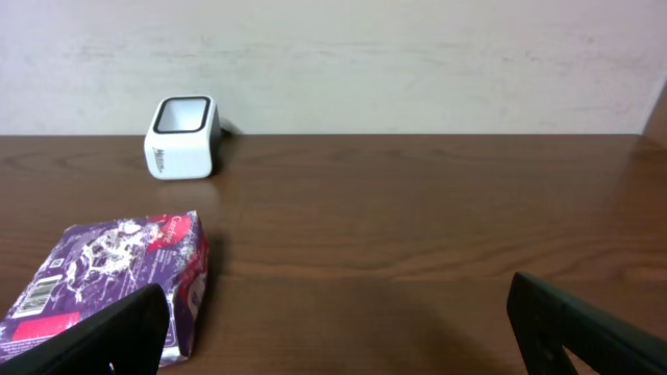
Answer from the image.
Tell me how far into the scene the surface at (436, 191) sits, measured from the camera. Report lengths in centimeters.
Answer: 44.6 centimeters
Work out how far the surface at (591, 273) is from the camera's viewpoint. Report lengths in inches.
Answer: 12.6 inches
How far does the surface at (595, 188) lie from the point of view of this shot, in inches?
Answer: 17.7 inches
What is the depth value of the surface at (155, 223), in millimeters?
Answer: 295 millimeters
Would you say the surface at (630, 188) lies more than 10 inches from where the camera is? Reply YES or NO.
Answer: YES
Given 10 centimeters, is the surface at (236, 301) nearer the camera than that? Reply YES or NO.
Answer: NO
